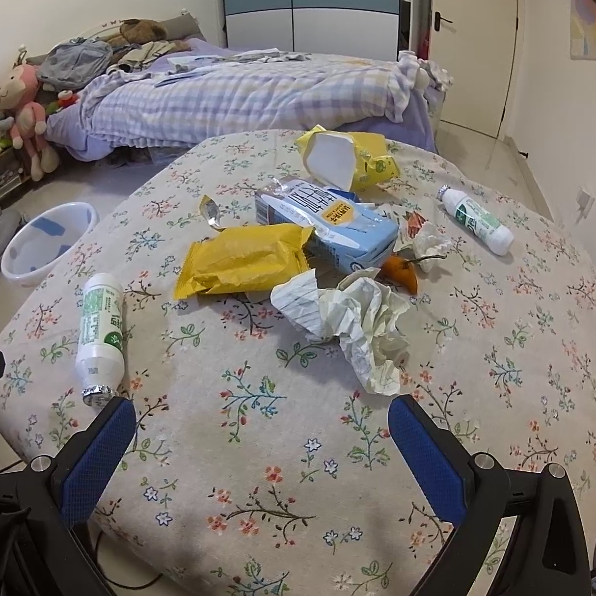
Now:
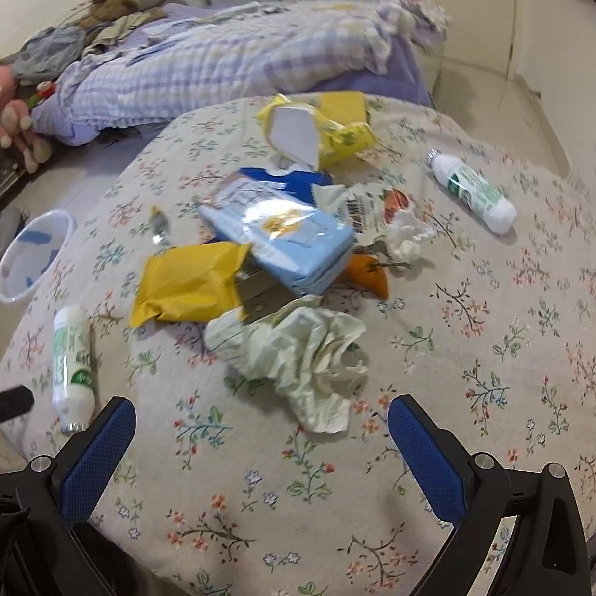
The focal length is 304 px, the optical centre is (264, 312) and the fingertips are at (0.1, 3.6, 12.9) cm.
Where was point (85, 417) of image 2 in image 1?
[115, 382]
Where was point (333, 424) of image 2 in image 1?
[388, 389]
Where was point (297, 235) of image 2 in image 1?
[353, 224]
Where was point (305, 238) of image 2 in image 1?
[360, 226]
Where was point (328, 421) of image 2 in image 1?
[383, 386]
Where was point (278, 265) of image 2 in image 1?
[340, 244]
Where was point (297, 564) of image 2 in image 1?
[360, 541]
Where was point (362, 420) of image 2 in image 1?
[409, 390]
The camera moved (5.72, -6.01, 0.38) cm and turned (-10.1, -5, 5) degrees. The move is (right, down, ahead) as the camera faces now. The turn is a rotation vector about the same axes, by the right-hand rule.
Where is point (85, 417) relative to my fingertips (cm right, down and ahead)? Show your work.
Same point in image 1: (115, 382)
Lens distortion: too large to triangulate
Depth ~ 19.6 cm
Right of the camera ~ -13.9 cm
Down from the camera ~ 8.1 cm
Offset = (right, down, depth) - fingertips = (-13.9, 8.1, 19.6) - (0.1, 3.6, 12.9) = (-14.0, 4.5, 6.7) cm
Between the fingers? no
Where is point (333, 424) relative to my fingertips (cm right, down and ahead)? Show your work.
Same point in image 1: (388, 389)
Lens distortion: large, but it mostly cancels out here
Corrected for the turn = (388, 389) rotated by (10.1, 5, -5) degrees = (421, 324)
Parallax in y = 324 - 424 = -100 px
Pixels from centre = 324 - 312 = 12 px
Depth = (focal length * move down - pixels from centre * move ahead) / parallax = (304 * (-6.01) - 12 * 0.38) / (-100) = (-1827.04 - 4.56) / (-100) = -1831.6 / (-100) = 18.3 cm
Right of the camera ~ 4.5 cm
Down from the camera ~ 7.3 cm
Offset = (right, down, depth) - fingertips = (4.5, 7.3, 18.3) - (0.1, 3.6, 12.9) = (4.4, 3.7, 5.4) cm
Between the fingers? no
